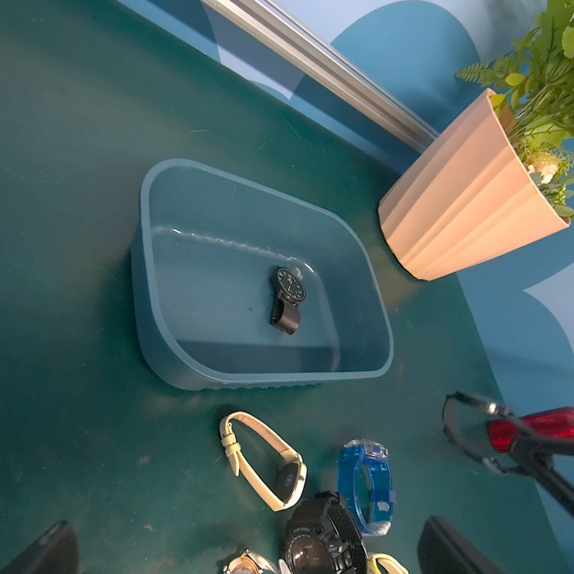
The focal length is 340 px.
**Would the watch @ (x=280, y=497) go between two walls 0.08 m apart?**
yep

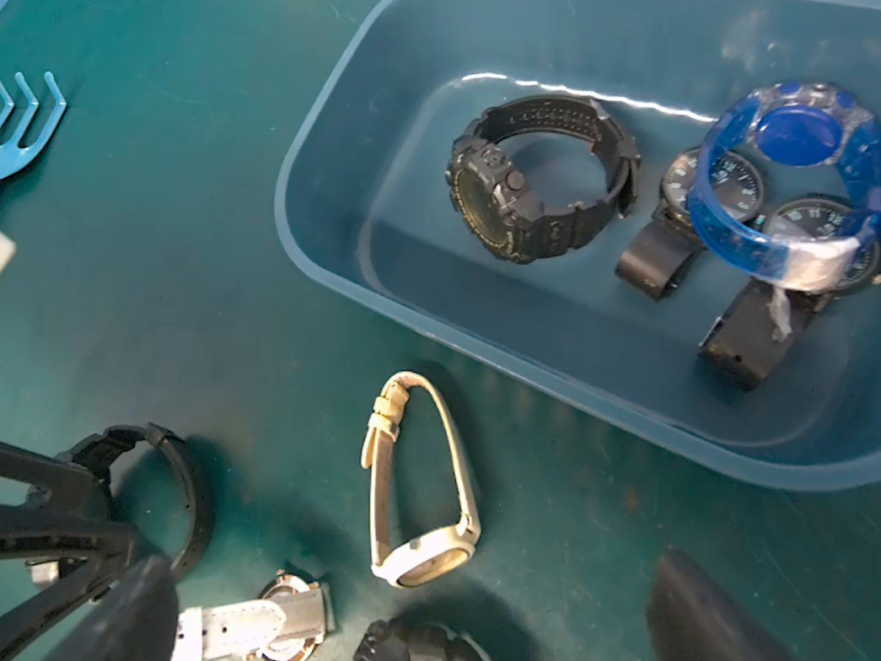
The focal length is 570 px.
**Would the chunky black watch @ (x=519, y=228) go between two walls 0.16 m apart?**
yep

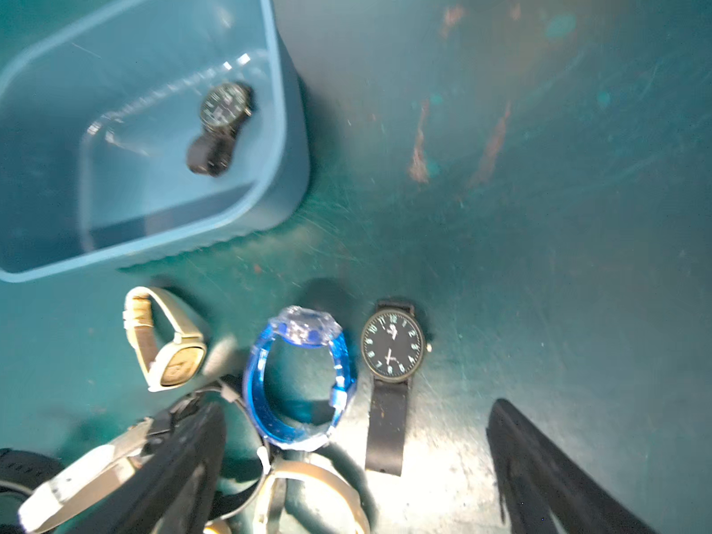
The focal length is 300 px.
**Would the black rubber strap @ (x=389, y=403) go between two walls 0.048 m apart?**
yep

